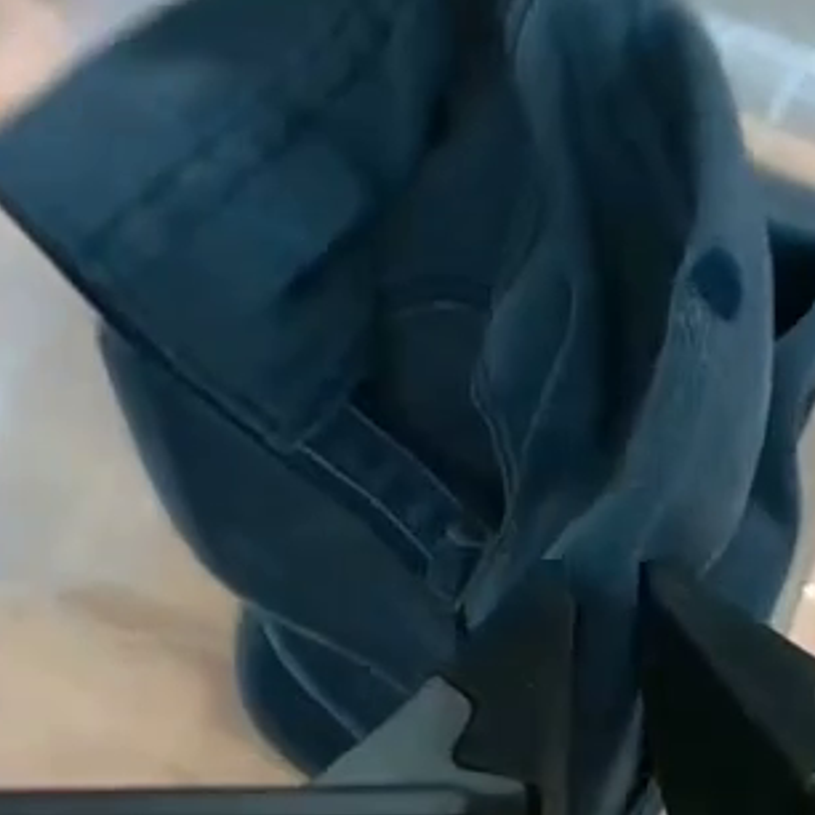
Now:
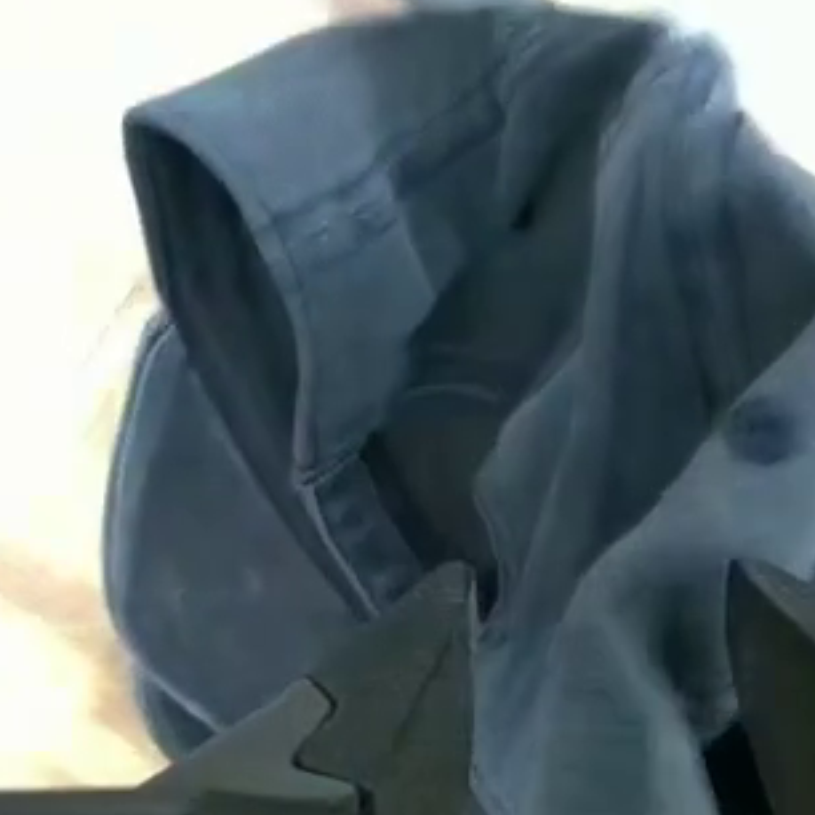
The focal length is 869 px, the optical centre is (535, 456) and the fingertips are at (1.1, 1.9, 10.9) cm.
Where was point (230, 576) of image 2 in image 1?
[285, 528]
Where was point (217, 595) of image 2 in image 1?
[281, 542]
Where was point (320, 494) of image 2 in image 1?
[318, 445]
